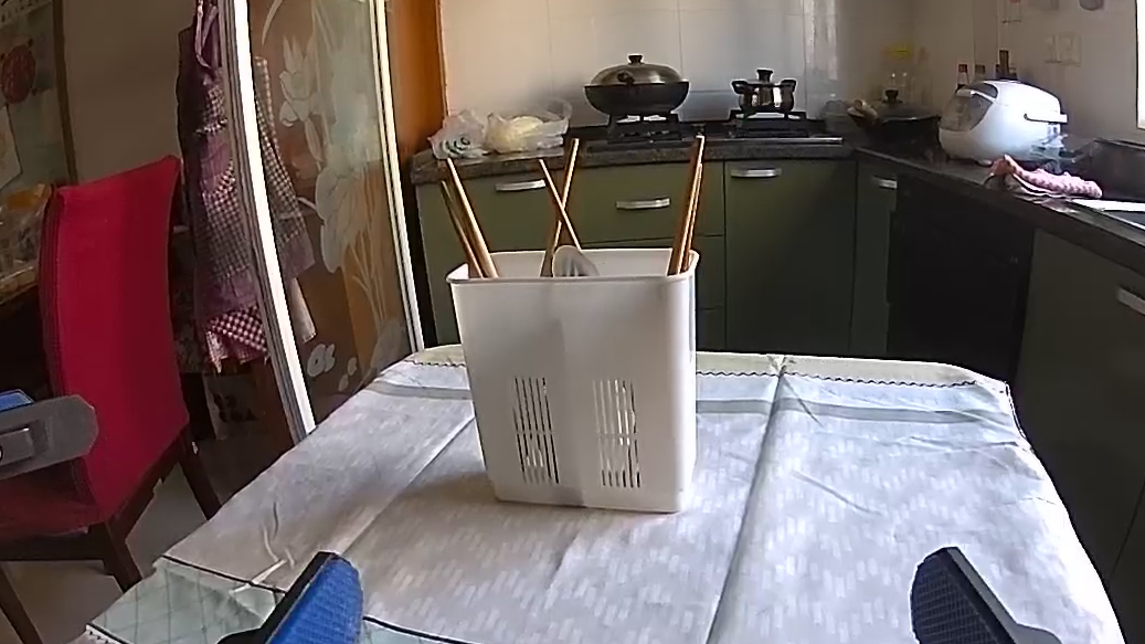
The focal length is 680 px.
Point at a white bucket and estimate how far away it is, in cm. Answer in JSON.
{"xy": [581, 371], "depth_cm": 39.4}
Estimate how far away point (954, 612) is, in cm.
9.1
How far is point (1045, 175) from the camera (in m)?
1.066
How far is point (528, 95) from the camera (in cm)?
220.2
